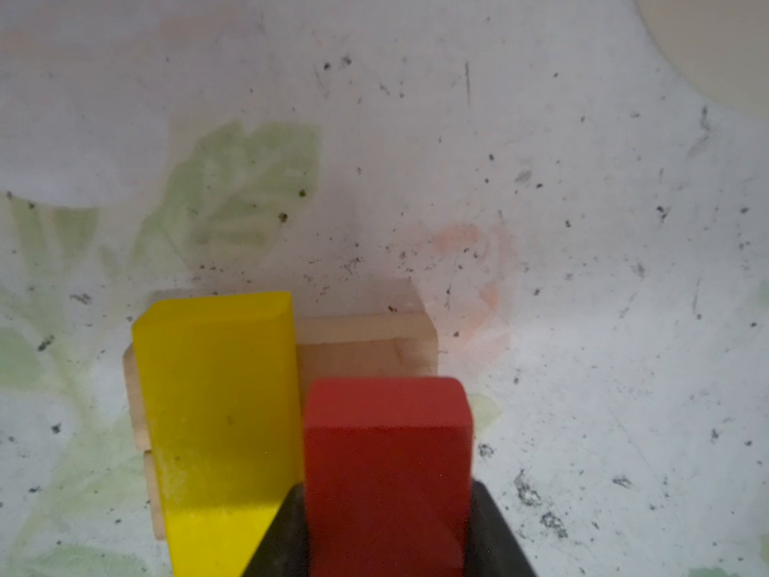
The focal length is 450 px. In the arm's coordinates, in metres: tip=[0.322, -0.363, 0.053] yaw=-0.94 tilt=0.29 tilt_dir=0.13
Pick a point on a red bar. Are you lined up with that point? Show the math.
Red bar: pixel (385, 424)
Spot straight below the gripper: (385, 516)
Gap right in the image: about -0.001 m
Gap up in the image: about 0.027 m
Image right, in the arm's axes = (cos(yaw), sin(yaw)) = (cos(-0.94), sin(-0.94)) = (0.590, -0.808)
Image up, in the arm's axes = (-sin(yaw), cos(yaw)) = (0.808, 0.590)
Move = gap right * image right + gap up * image up = -0.001 * (0.590, -0.808) + 0.027 * (0.808, 0.590) = (0.021, 0.017) m
New position = tip + move = (0.322, -0.363) + (0.021, 0.017) = (0.343, -0.346) m
Length of the move = sqrt(0.021^2 + 0.017^2) = 0.027 m
Lined up (within 0.02 m)? 0.027 >= 0.02, so no
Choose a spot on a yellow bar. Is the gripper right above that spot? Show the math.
Yellow bar: pixel (217, 424)
Spot straight below the gripper: (385, 516)
Gap right in the image: about -0.034 m
Gap up in the image: about 0.018 m
Image right, in the arm's axes = (cos(yaw), sin(yaw)) = (cos(-0.94), sin(-0.94)) = (0.590, -0.808)
Image up, in the arm's axes = (-sin(yaw), cos(yaw)) = (0.808, 0.590)
Move = gap right * image right + gap up * image up = -0.034 * (0.590, -0.808) + 0.018 * (0.808, 0.590) = (-0.006, 0.038) m
New position = tip + move = (0.322, -0.363) + (-0.006, 0.038) = (0.316, -0.325) m
Length of the move = sqrt((-0.006)^2 + 0.038^2) = 0.038 m
Lined up (within 0.02 m)? 0.038 >= 0.02, so no
